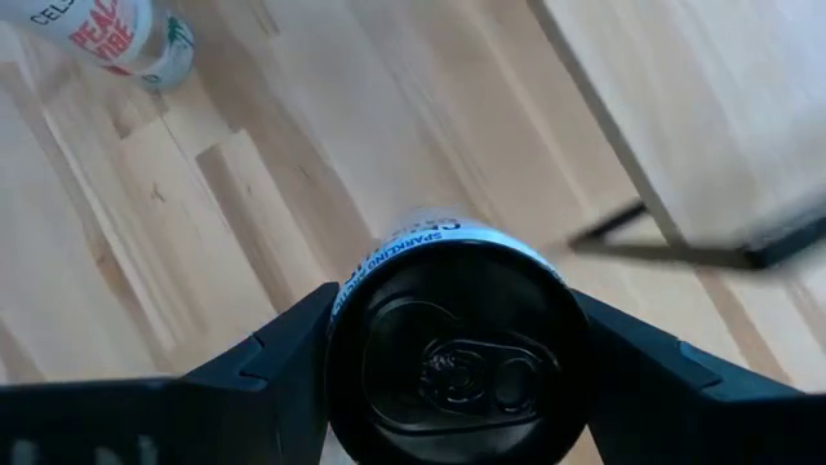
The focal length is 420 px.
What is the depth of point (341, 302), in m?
0.080
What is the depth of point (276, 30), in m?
0.302
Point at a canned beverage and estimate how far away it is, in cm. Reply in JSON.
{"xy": [457, 367], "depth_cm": 7.9}
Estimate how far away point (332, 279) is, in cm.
29.6
